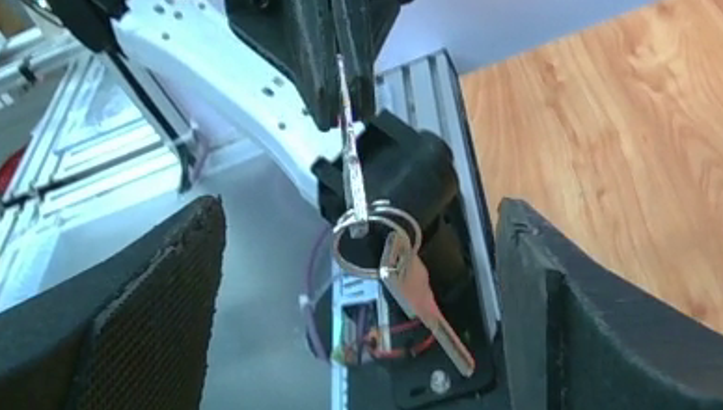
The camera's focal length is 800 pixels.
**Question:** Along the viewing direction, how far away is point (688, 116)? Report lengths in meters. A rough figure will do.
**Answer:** It's 0.62 m away.

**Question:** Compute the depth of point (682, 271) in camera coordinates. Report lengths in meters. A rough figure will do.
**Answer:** Looks like 0.53 m.

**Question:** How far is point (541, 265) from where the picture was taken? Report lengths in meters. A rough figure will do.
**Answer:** Around 0.11 m.

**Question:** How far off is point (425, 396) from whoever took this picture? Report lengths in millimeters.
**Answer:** 541 mm.

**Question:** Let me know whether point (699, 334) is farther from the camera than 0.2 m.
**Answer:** no

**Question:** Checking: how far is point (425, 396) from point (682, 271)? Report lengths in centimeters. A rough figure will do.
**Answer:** About 19 cm.

